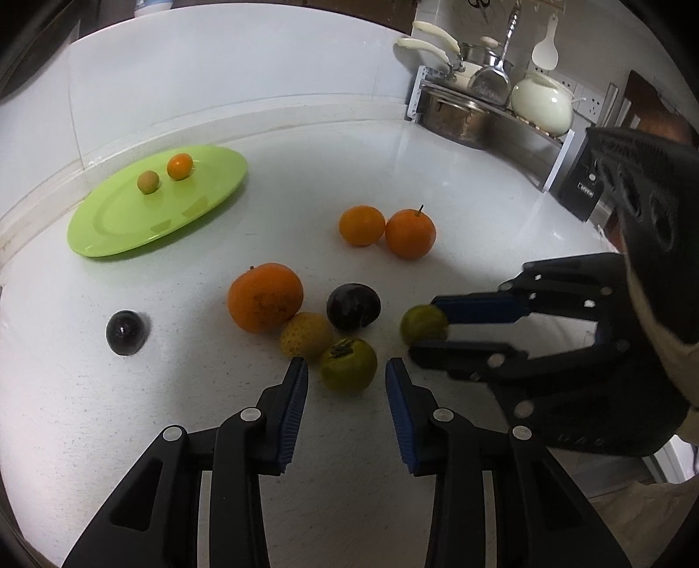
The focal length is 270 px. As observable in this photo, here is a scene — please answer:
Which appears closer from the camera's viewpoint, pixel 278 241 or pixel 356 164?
pixel 278 241

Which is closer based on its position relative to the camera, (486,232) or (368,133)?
(486,232)

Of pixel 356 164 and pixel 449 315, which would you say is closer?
pixel 449 315

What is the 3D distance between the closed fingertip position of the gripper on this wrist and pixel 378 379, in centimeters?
2.5

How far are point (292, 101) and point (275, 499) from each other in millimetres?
531

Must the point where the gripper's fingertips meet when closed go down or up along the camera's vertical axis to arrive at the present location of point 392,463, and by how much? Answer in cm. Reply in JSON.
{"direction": "down", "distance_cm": 4.9}

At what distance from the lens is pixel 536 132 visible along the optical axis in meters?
0.375

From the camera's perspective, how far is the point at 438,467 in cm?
6.0

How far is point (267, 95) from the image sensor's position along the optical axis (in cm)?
34.5

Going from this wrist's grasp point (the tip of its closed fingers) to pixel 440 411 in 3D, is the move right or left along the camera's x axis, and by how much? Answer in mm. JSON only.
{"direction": "right", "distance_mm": 30}

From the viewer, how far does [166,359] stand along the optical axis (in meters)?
0.129

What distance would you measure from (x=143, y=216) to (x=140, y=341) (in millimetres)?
151

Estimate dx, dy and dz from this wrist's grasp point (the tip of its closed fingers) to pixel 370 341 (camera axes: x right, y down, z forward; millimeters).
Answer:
(15, -8, 28)

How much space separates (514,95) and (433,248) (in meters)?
0.518

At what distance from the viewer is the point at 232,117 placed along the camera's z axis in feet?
1.063

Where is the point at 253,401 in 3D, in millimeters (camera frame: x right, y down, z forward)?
(-48, 54, 125)

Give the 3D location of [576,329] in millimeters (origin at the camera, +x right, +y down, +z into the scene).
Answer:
(228, 33, 192)

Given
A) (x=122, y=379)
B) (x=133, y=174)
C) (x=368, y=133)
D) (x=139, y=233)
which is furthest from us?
(x=368, y=133)

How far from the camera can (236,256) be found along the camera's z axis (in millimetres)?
188

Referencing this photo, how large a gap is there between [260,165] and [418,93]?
50.3 centimetres

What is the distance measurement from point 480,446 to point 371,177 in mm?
305

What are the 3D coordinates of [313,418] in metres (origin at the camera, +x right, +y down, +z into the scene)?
(-0.017, 0.061, 0.125)

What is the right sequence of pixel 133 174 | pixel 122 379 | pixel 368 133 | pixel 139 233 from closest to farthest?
pixel 122 379, pixel 139 233, pixel 133 174, pixel 368 133

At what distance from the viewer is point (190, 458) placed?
2.22 inches

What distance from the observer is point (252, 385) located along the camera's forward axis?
0.131 m

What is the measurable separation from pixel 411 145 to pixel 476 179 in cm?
13.6

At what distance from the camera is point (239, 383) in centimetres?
13.0
